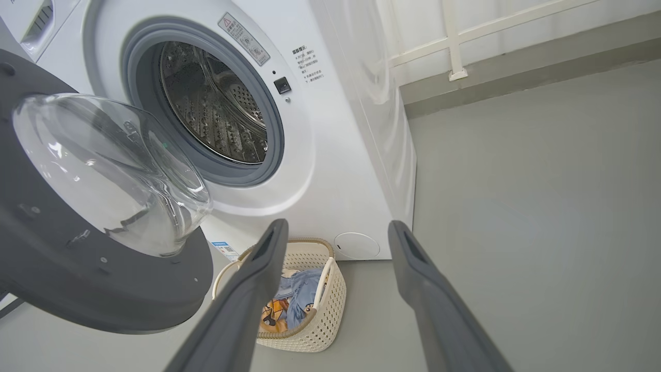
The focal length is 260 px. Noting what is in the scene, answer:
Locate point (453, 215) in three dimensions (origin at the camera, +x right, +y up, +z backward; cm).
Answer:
(30.0, -7.0, -62.1)

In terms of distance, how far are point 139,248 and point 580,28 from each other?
57.79 inches

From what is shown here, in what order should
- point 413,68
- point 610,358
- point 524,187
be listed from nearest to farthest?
point 610,358
point 524,187
point 413,68

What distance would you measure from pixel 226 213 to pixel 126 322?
0.388 metres

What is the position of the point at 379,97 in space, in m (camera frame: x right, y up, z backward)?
(0.099, 0.176, -0.507)

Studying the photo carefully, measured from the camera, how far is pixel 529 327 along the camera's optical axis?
393 mm

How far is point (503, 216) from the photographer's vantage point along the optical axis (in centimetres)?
55.8

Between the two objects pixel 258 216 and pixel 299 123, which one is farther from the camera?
pixel 258 216

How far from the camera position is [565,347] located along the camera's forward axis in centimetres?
35.4

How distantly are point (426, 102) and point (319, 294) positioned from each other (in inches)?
34.70

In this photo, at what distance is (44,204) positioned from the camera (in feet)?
0.697

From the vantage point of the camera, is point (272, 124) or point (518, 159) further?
point (518, 159)

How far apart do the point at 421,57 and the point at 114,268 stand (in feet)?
3.972

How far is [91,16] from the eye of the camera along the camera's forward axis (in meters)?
0.371

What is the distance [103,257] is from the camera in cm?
23.8

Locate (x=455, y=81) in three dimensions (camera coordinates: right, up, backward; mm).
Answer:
(505, 424, -1023)

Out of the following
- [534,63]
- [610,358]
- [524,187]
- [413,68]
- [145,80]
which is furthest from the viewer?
[413,68]

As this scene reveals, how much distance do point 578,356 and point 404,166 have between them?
1.433 ft

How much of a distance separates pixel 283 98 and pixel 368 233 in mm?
313

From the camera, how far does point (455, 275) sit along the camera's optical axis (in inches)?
20.02

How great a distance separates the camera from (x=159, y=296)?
27.7 centimetres

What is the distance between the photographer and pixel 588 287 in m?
0.394

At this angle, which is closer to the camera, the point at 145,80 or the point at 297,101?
the point at 297,101
